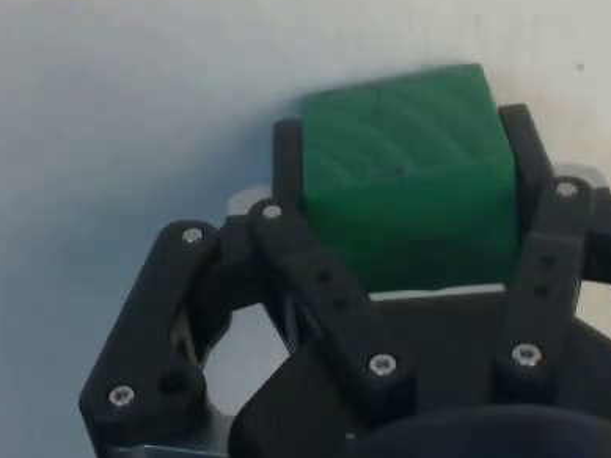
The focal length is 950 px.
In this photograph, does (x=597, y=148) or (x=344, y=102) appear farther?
(x=597, y=148)

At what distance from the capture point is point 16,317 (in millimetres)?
316

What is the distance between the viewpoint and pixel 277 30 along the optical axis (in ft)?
0.86

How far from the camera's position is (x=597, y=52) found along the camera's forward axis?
26.8 cm

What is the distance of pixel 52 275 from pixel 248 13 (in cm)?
10.9

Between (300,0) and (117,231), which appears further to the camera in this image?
(117,231)

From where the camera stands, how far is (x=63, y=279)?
0.31 meters

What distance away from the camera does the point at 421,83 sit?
25.8 cm

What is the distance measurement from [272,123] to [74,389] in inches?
5.03

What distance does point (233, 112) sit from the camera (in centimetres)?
27.5

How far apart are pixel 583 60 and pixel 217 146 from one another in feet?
0.34

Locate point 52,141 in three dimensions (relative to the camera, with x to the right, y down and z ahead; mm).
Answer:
(-74, -25, 279)

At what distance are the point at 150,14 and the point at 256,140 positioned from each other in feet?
0.15

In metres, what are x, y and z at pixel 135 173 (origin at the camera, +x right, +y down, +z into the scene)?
(-0.051, -0.017, 0.285)

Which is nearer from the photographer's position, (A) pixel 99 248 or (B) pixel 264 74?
(B) pixel 264 74

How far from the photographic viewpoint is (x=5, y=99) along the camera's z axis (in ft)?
0.89

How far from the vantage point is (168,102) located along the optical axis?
0.895 feet

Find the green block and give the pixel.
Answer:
(404, 179)
